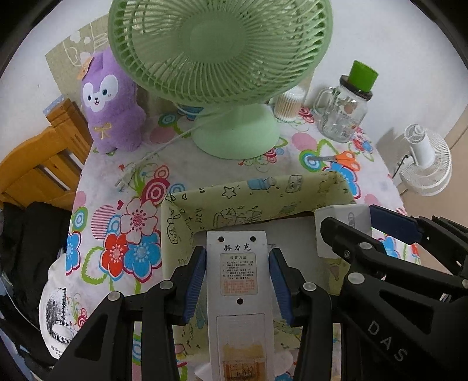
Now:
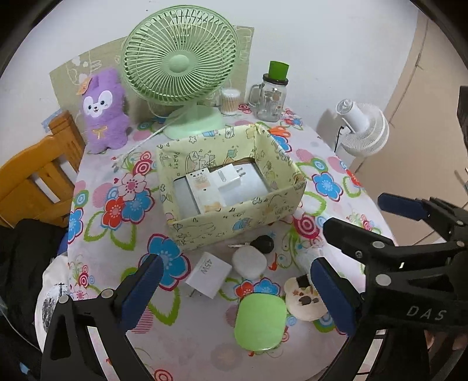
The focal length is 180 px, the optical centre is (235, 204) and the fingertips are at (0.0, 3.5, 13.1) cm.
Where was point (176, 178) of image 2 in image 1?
[198, 231]
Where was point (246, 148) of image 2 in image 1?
[311, 203]
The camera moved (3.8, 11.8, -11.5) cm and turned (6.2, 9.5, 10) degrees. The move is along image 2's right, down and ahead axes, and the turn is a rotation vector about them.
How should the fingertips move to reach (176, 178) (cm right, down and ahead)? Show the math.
Same point in image 1: (198, 231)
Lens distortion: small
With the camera's turn undone = (198, 231) rotated by (-6.2, -9.5, -10) degrees = (172, 262)
Shift in y = 262 - 178 = 84 px
Pixels from centre = 262 - 204 = 58 px
Depth = (focal length × move down - pixels from centre × move ahead) / shift = (180 × 11.8 - 58 × (-11.5)) / 84 = (2124 - (-667)) / 84 = 2791 / 84 = 33.2 cm
Right of the camera ≈ -11.5 cm
Down from the camera ≈ -5.0 cm
From the fingertips = (right, down, depth) - fingertips = (-11.5, -5.0, 33.2) - (0.0, 3.5, 13.1) = (-11.5, -8.5, 20.1) cm
Between the fingers? no
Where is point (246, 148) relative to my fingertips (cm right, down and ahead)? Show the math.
Same point in image 1: (311, 203)
Lens distortion: small
With the camera's turn undone = (311, 203) rotated by (-6.2, -9.5, -10) degrees = (278, 212)
Shift in y = 212 - 148 = 64 px
Pixels from centre = 212 - 204 = 8 px
Depth = (focal length × move down - pixels from centre × move ahead) / shift = (180 × 11.8 - 8 × (-11.5)) / 64 = (2124 - (-92)) / 64 = 2216 / 64 = 34.6 cm
Right of the camera ≈ 2.1 cm
Down from the camera ≈ -11.2 cm
From the fingertips = (right, down, depth) - fingertips = (2.1, -11.2, 34.6) - (0.0, 3.5, 13.1) = (2.1, -14.7, 21.5) cm
Between the fingers? no
